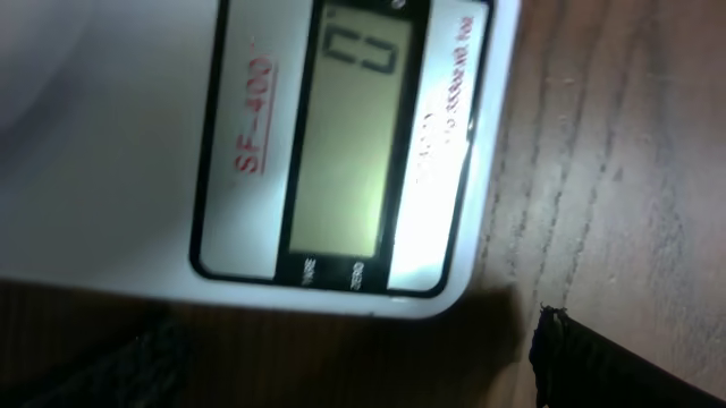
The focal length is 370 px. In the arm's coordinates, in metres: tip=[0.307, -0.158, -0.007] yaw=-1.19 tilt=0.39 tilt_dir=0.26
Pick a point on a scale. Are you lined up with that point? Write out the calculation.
Scale: pixel (258, 177)
Going straight down, the gripper lands at: (360, 326)
Gap right in the picture ≈ -0.023 m
Gap up in the picture ≈ 0.040 m
Picture right, in the arm's axes = (cos(yaw), sin(yaw)) = (cos(-1.19), sin(-1.19)) = (0.372, -0.928)
Picture up, in the arm's axes = (-sin(yaw), cos(yaw)) = (0.928, 0.372)
Move = gap right * picture right + gap up * picture up = -0.023 * (0.372, -0.928) + 0.040 * (0.928, 0.372) = (0.029, 0.036) m
Goal = tip + move = (0.307, -0.158) + (0.029, 0.036) = (0.336, -0.122) m
Distance to move = sqrt(0.029^2 + 0.036^2) = 0.046 m
Lined up (within 0.02 m)? 0.046 >= 0.02, so no
